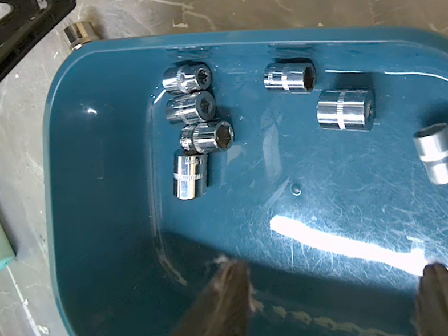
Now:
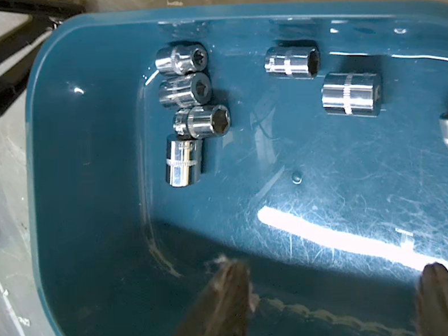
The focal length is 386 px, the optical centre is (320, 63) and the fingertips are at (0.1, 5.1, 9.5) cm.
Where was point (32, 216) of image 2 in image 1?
[50, 228]
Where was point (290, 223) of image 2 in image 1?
[291, 233]
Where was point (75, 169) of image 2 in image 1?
[89, 184]
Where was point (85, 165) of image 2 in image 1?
[98, 180]
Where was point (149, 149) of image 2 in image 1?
[158, 163]
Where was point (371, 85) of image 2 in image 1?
[362, 101]
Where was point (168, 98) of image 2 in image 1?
[174, 115]
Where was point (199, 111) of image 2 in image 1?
[204, 128]
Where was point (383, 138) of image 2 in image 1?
[377, 151]
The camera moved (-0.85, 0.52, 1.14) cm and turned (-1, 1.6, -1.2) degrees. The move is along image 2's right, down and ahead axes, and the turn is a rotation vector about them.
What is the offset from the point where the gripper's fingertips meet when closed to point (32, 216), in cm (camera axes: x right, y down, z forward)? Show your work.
Same point in image 1: (50, 228)
Lens distortion: small
With the camera's turn undone = (50, 228) rotated by (1, -1.6, 1.2) degrees = (32, 217)
Parallax in y = 217 − 216 = 1 px, too small to triangulate
Depth by eye ≈ 19.7 cm
Right of the camera ≈ -14.8 cm
Down from the camera ≈ 7.3 cm
From the fingertips = (right, down, depth) − fingertips = (-14.8, 7.3, 19.7) − (0.1, 5.1, 9.5) = (-14.9, 2.2, 10.2) cm
Between the fingers? no
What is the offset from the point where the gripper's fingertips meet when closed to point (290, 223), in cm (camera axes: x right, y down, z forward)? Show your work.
Same point in image 1: (291, 233)
Lens distortion: small
With the camera's turn undone = (291, 233) rotated by (1, -1.6, 1.2) degrees = (277, 225)
Parallax in x = 277 − 290 = -13 px
Pixels from centre = 277 − 320 = -43 px
Depth = (focal length × move right − pixels from centre × move ahead) / parallax = (386 × (-0.85) − (-43) × 1.14) / (-13) = (-328.1 − (-49.02)) / (-13) = -279.08 / (-13) = 21.5 cm
Right of the camera ≈ -1.7 cm
Down from the camera ≈ 8.3 cm
From the fingertips = (right, down, depth) − fingertips = (-1.7, 8.3, 21.5) − (0.1, 5.1, 9.5) = (-1.8, 3.2, 12.0) cm
Between the fingers? no
